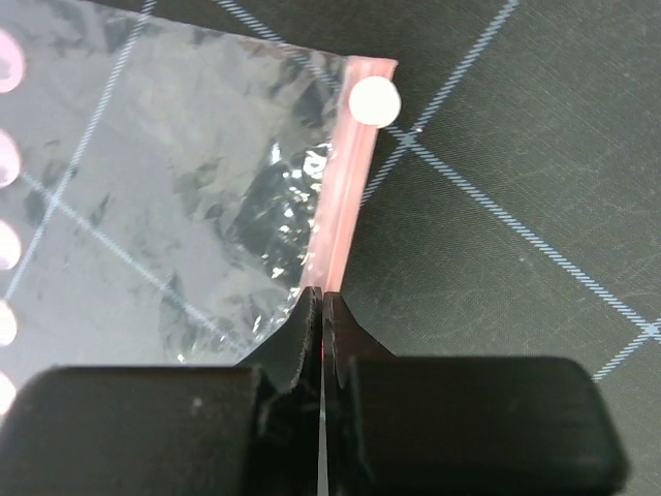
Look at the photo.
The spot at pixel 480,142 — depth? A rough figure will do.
14 cm
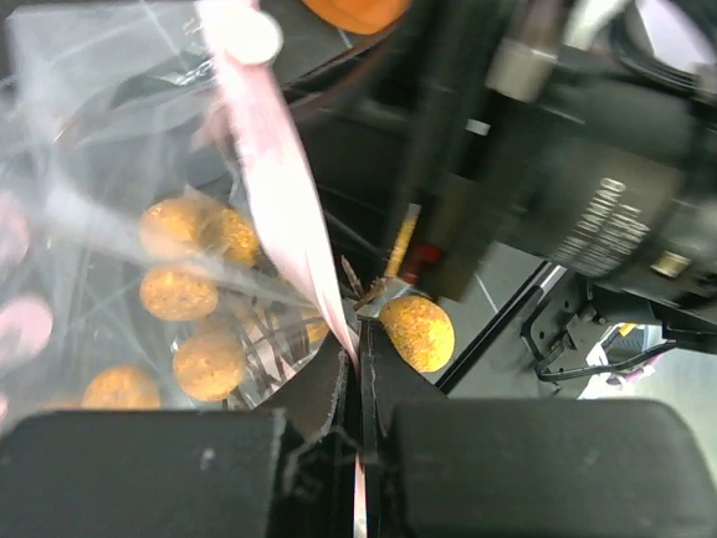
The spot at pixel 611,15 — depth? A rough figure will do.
9 cm
